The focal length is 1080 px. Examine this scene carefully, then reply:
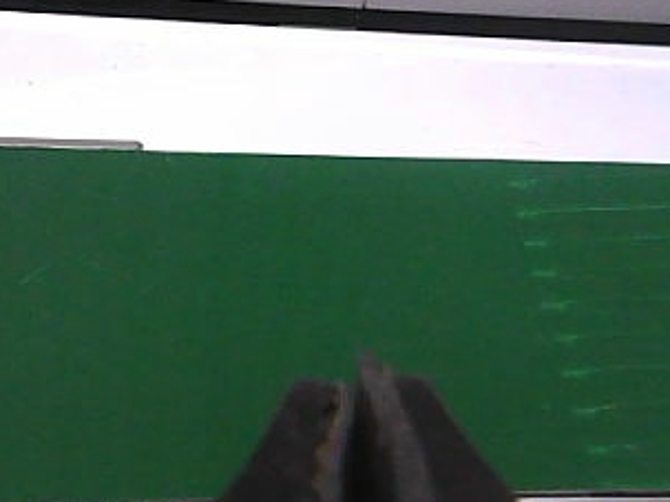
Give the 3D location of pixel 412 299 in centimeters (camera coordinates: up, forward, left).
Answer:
(-1.7, 37.0, -2.6)

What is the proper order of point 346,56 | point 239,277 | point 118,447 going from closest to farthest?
point 118,447 → point 239,277 → point 346,56

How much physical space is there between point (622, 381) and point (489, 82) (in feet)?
0.849

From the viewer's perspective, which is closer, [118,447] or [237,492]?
[237,492]

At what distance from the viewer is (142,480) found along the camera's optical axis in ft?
1.022

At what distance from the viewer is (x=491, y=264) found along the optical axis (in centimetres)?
38.4

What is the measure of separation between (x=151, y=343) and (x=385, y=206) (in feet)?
0.343

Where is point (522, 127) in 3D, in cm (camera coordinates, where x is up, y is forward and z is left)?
(6.3, 55.1, -9.6)

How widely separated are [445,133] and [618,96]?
4.14 inches

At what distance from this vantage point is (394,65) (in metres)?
0.579

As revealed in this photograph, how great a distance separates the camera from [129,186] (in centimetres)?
39.4

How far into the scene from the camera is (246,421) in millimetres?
330

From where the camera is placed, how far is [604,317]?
372mm

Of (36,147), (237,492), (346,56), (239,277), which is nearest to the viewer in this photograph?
(237,492)

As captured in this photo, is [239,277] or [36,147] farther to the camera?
[36,147]

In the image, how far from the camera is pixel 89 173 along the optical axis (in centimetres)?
39.7

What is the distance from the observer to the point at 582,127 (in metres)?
0.556

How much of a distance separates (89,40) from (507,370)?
31.9 cm

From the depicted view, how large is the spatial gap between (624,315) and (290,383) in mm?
119

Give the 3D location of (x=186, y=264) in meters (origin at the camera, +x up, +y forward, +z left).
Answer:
(-0.004, 0.371, 0.051)

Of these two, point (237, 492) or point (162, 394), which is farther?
point (162, 394)

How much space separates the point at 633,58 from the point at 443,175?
0.240 m

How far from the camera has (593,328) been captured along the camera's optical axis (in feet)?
1.208
